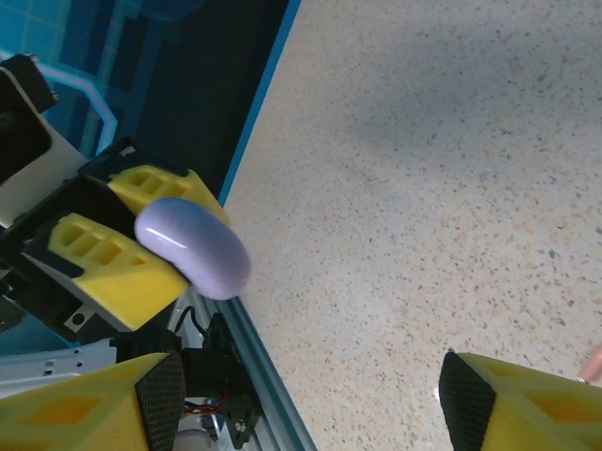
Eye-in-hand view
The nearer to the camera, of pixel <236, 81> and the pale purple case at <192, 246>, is the pale purple case at <192, 246>.
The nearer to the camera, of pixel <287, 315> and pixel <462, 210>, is pixel <462, 210>.
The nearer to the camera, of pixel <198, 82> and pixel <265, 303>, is pixel <265, 303>.
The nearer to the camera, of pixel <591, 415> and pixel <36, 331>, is pixel <591, 415>.
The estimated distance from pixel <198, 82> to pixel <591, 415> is 70.0 cm.
